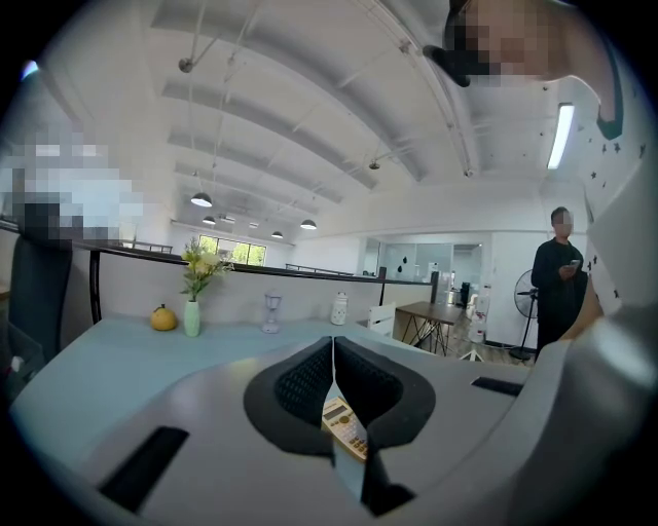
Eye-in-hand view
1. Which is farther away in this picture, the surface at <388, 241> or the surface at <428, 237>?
the surface at <388, 241>
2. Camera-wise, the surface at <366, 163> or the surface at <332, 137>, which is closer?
the surface at <332, 137>
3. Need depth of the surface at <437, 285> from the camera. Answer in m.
2.86 metres
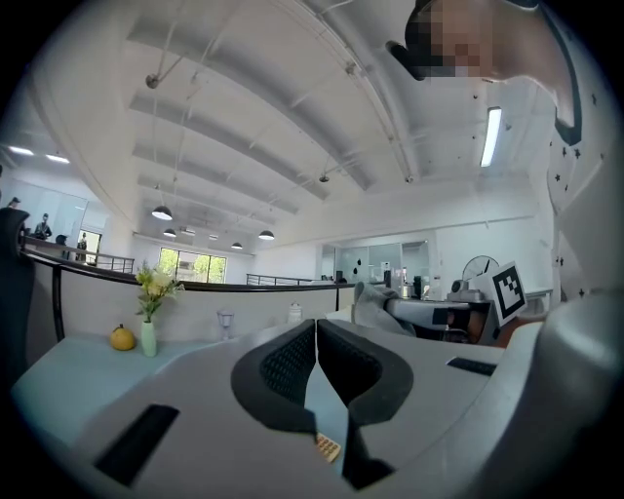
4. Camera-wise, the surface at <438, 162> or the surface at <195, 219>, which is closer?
the surface at <438, 162>
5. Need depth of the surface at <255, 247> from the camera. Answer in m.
5.93 metres
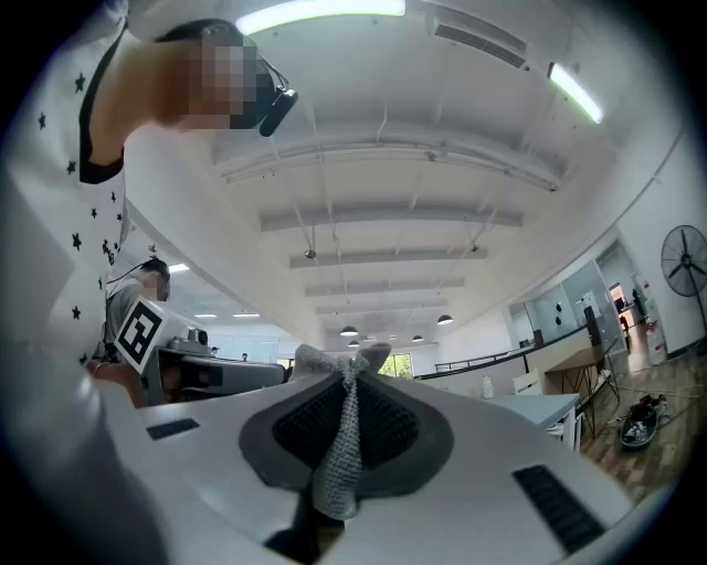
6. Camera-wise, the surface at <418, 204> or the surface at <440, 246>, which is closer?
the surface at <418, 204>
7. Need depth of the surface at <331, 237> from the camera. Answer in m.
3.35 metres
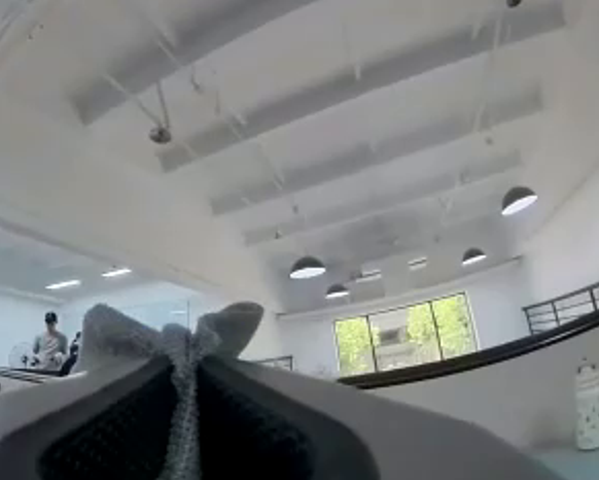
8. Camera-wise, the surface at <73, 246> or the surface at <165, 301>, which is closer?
the surface at <73, 246>
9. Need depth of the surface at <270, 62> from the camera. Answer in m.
2.87 metres
